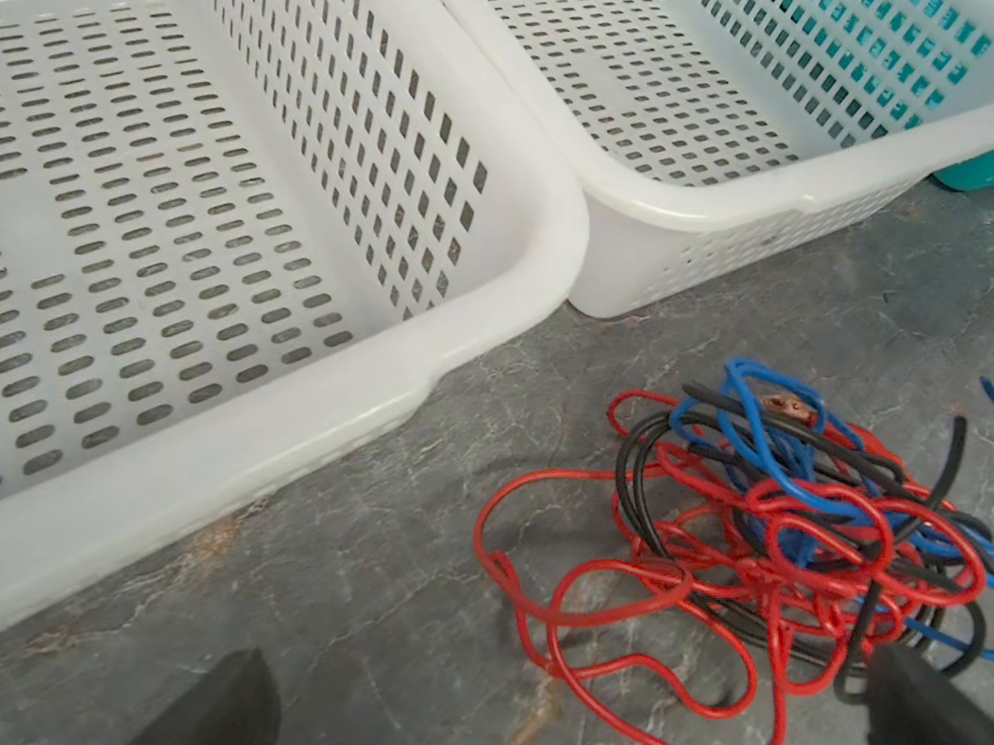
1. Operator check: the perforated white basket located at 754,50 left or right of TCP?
right
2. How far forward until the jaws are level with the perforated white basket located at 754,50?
36.0 centimetres
